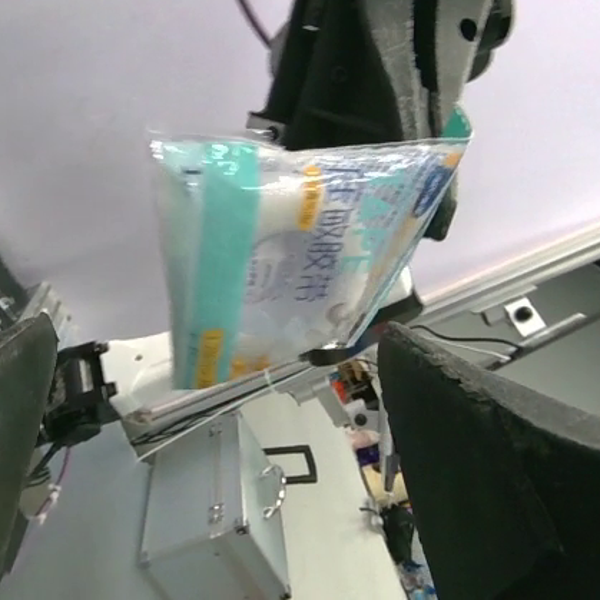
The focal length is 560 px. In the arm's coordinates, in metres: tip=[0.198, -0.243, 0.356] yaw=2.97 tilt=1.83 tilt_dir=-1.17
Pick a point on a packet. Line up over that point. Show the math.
Packet: at (287, 258)
Where the gripper would land: (211, 331)
Error right in the image ~ -0.014 m, after correcting for the viewing angle (in raw pixels, the point is right of the landing spot)
Error up in the image ~ -0.015 m, after correcting for the viewing angle (in raw pixels, the point is above the landing spot)
Image right, in the arm's axes = (cos(yaw), sin(yaw)) = (cos(2.97), sin(2.97)) = (-0.985, 0.171)
Image up, in the arm's axes = (-sin(yaw), cos(yaw)) = (-0.171, -0.985)
Move = error right * image right + error up * image up = -0.014 * (-0.985, 0.171) + (-0.015) * (-0.171, -0.985) = (0.016, 0.012) m
Goal = tip + move = (0.198, -0.243) + (0.016, 0.012) = (0.214, -0.231) m
Distance to move = sqrt(0.016**2 + 0.012**2) = 0.02000 m
Lined up before the move (within 0.02 m)? 0.02000 >= 0.02, so no
